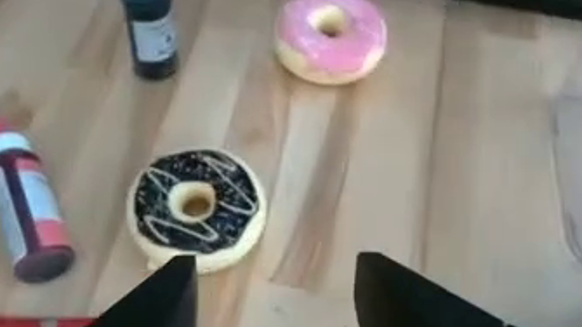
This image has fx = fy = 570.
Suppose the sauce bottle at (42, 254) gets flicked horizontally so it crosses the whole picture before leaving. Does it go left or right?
right
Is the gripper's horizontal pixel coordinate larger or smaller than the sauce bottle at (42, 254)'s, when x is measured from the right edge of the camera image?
smaller
